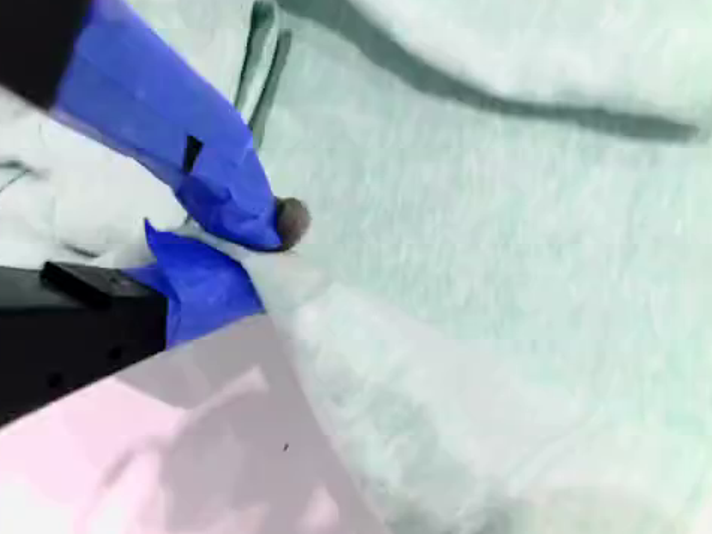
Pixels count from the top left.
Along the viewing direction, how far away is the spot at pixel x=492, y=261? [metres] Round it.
0.14 m.
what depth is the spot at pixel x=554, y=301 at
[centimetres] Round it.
14 cm.
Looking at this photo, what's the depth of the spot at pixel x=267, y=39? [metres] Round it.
0.18 m.
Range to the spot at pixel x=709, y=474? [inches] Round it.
5 in.
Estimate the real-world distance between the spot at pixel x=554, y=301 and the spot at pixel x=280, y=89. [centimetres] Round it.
9 cm.
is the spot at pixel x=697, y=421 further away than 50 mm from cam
Yes.
